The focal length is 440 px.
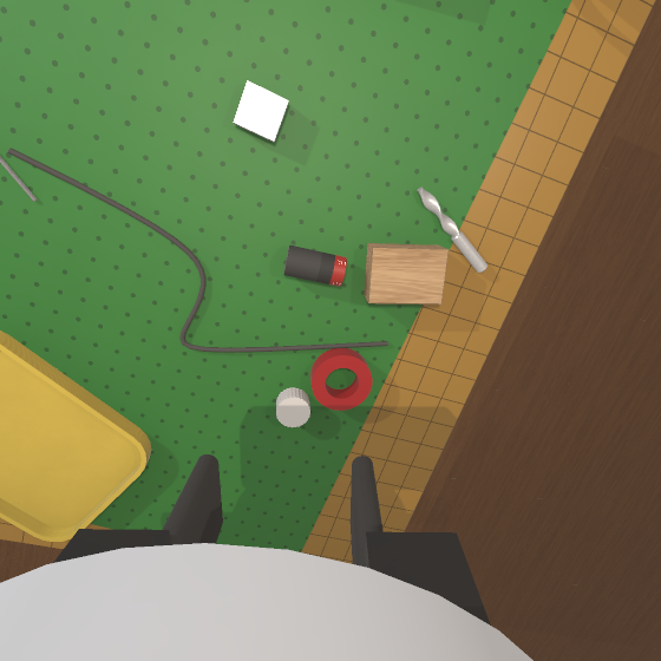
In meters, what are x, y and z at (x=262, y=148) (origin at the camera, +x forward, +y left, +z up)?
(0.353, 0.055, 0.148)

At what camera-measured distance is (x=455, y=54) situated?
344 millimetres

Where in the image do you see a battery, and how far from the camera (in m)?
[315, 266], 0.363 m

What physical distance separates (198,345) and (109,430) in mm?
124

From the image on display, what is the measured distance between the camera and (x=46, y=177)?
1.130ft

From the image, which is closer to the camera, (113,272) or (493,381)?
(113,272)

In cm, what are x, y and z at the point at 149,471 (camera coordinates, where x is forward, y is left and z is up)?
(44.3, 18.4, -14.3)

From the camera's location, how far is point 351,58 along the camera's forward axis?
338mm

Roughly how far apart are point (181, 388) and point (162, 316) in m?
0.073

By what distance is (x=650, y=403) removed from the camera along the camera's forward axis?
1.562 meters

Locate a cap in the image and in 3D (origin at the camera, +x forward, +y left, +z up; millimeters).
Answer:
(293,407), at (413, 35, -73)

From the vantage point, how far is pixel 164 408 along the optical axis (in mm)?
422

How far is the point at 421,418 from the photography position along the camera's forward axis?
1.493ft

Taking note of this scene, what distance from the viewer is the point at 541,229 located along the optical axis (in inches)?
15.73

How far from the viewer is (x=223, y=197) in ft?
1.189

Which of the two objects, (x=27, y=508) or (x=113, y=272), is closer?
(x=113, y=272)

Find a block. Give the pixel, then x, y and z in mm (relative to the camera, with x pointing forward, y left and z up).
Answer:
(405, 274), at (371, -64, 48)

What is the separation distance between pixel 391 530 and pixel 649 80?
55.14 inches

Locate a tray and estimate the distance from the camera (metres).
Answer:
[59, 447], 0.421 metres

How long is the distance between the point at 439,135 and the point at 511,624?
220.5 centimetres

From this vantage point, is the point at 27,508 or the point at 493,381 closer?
the point at 27,508
